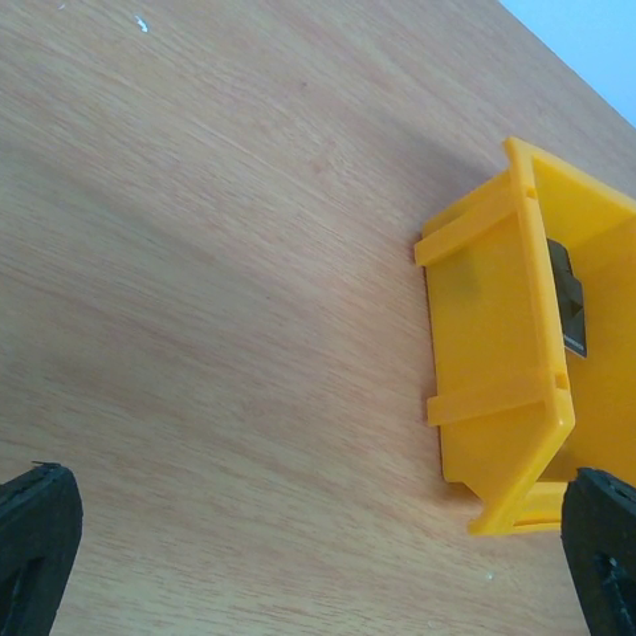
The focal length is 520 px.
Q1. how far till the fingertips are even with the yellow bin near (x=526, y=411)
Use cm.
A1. 10.1

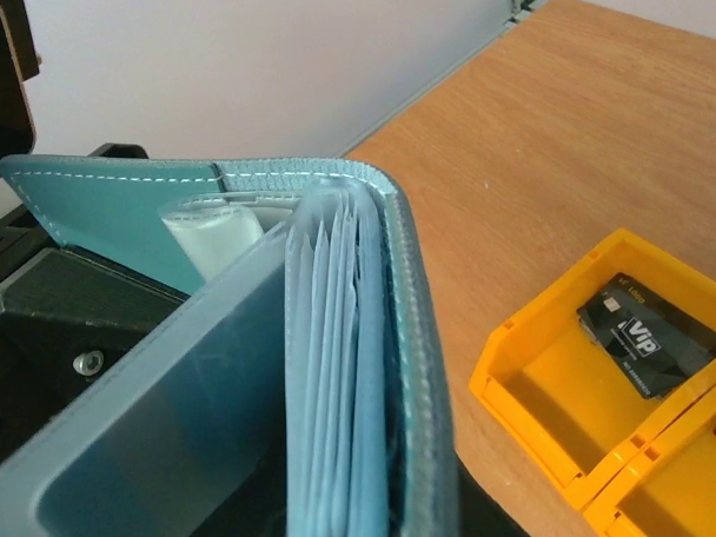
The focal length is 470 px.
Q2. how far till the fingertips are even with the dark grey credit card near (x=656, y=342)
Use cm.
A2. 21.8

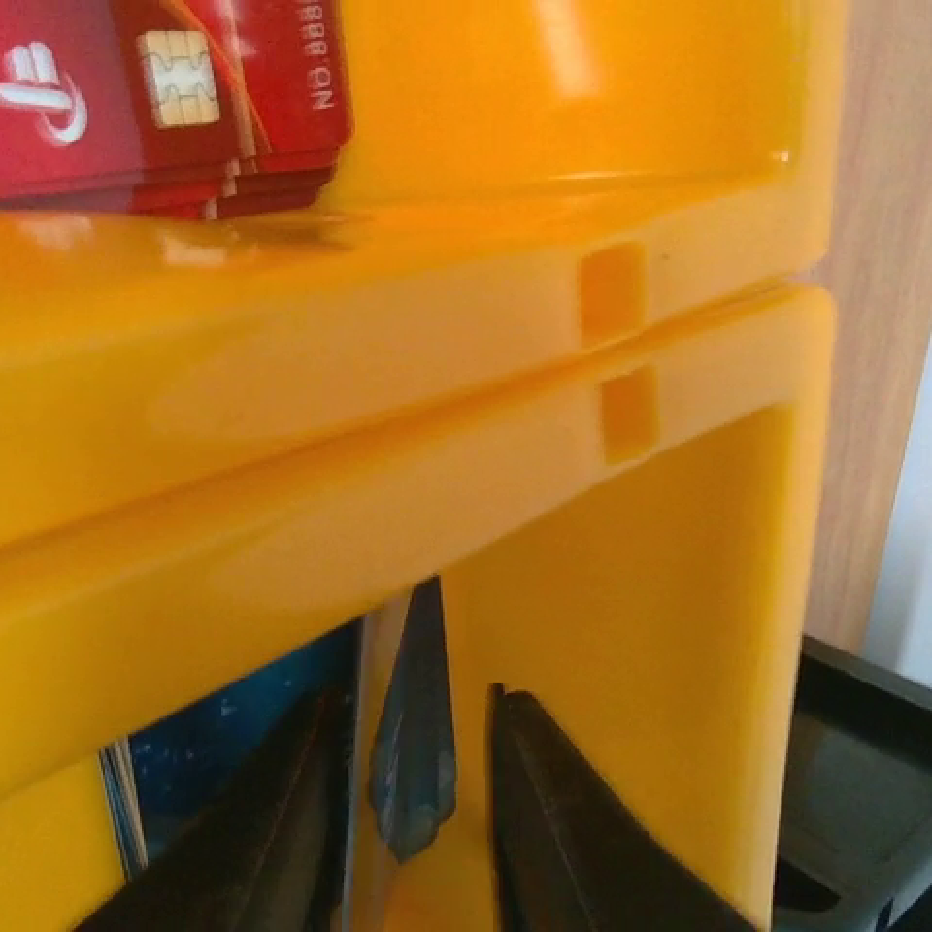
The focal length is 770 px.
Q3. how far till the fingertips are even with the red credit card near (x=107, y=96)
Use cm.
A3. 3.1

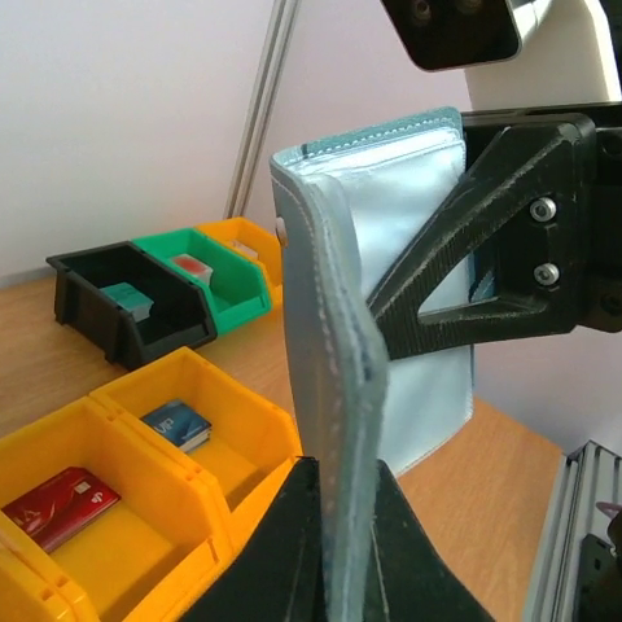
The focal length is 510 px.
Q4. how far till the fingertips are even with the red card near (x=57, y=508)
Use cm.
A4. 22.3

